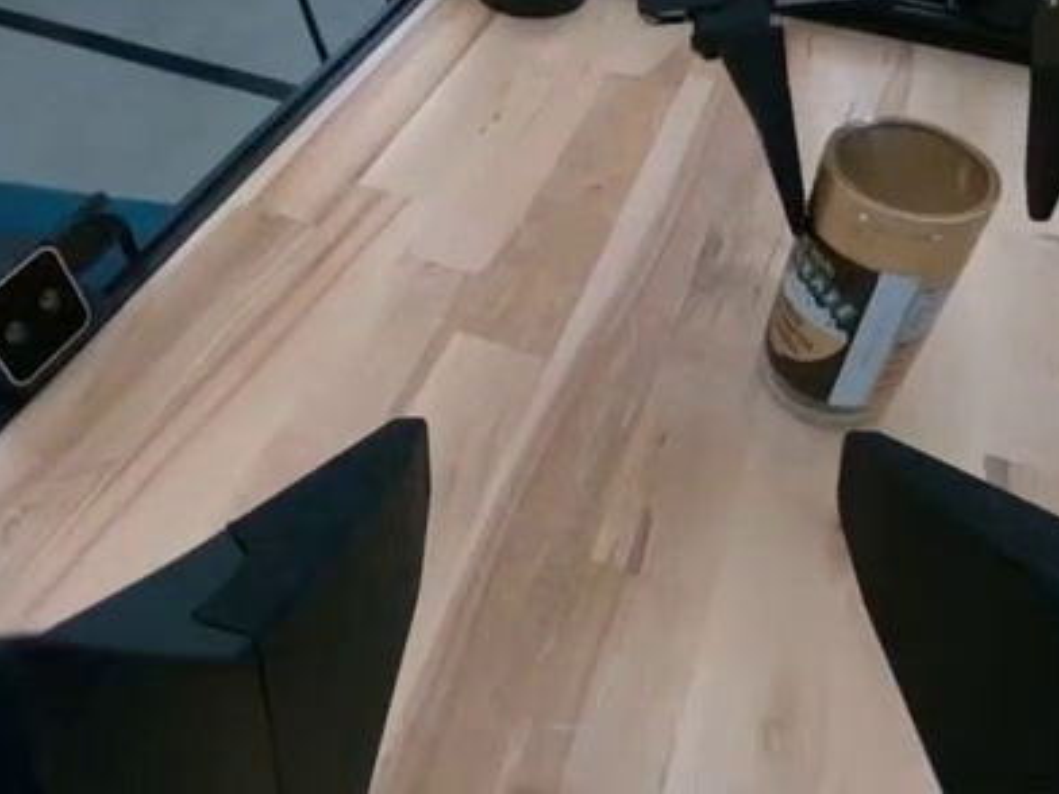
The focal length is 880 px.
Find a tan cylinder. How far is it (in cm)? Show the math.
Position in the image: (906, 187)
Opposite edges: (795, 407), (935, 127)
Apparent span = √((935 − 795)² + (407 − 127)²) = 313 px
True span ≈ 11.9 cm
Distance from the camera = focal length × true span ÷ apparent span = 880 × 11.9 ÷ 313 = 33.5 cm
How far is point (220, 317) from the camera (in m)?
0.381
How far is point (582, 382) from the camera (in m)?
0.366
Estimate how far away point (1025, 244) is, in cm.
44.1
